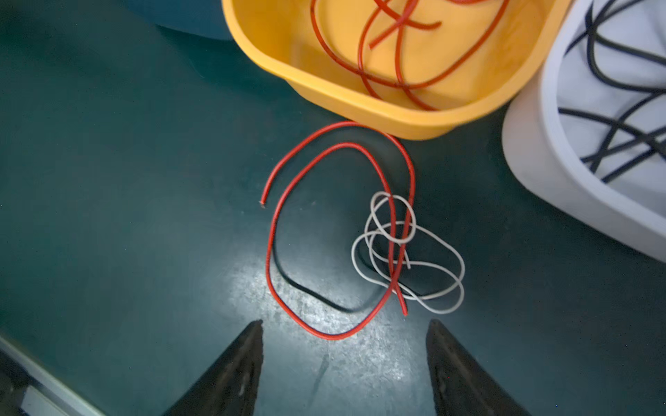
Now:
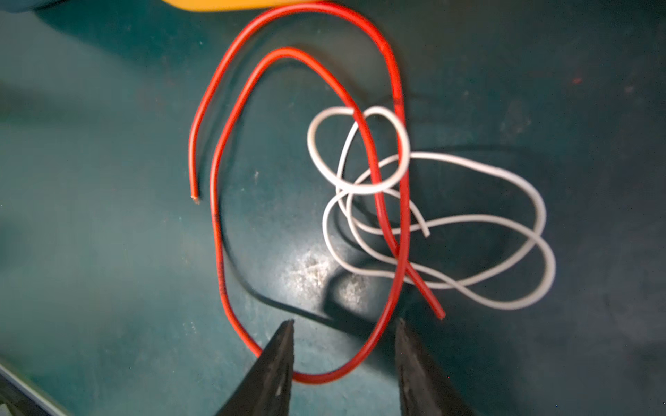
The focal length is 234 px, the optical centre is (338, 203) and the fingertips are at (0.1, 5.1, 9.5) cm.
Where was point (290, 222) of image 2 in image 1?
[327, 239]
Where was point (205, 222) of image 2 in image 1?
[264, 221]
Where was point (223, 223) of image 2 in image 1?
[278, 226]
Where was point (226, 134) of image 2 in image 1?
[303, 173]
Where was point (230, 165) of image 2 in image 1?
[295, 191]
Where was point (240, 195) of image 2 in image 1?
[297, 211]
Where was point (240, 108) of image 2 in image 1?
[316, 161]
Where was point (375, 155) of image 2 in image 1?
[395, 218]
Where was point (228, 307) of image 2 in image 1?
[269, 279]
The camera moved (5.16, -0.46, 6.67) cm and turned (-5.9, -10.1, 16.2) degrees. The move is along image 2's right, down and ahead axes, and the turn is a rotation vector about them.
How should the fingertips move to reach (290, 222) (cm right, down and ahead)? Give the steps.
Match in image 1: (327, 239)
Lens distortion: small
With the camera's turn undone = (327, 239) rotated by (5.9, 10.1, -16.2) degrees = (375, 211)
Parallax in x = 375 - 290 = 85 px
Pixels from centre = 375 - 338 = 37 px
Depth = (focal length * move right - pixels from centre * move ahead) / parallax = (234 * 5.16 - 37 * 6.67) / 85 = (1207.44 - 246.79) / 85 = 960.65 / 85 = 11.3 cm
Right of the camera = (x - centre x) * depth / focal length = (290 - 338) * 11.3 / 234 = -2.3 cm
Down from the camera = (y - centre y) * depth / focal length = (222 - 203) * 11.3 / 234 = 0.9 cm
Offset = (right, down, depth) - fingertips = (-2.3, 0.9, 11.3) - (0.1, 5.1, 9.5) = (-2.4, -4.2, 1.8) cm
Between the fingers? no
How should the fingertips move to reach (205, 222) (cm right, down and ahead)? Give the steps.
Match in image 1: (264, 221)
Lens distortion: small
With the camera's turn undone = (264, 221) rotated by (5.9, 10.1, -16.2) degrees = (311, 210)
Parallax in x = 311 - 205 = 106 px
Pixels from centre = 311 - 338 = -27 px
Depth = (focal length * move right - pixels from centre * move ahead) / parallax = (234 * 5.16 - (-27) * 6.67) / 106 = (1207.44 - (-180.09)) / 106 = 1387.53 / 106 = 13.1 cm
Right of the camera = (x - centre x) * depth / focal length = (205 - 338) * 13.1 / 234 = -7.4 cm
Down from the camera = (y - centre y) * depth / focal length = (222 - 203) * 13.1 / 234 = 1.1 cm
Offset = (right, down, depth) - fingertips = (-7.4, 1.1, 13.1) - (0.1, 5.1, 9.5) = (-7.5, -4.0, 3.6) cm
Between the fingers? no
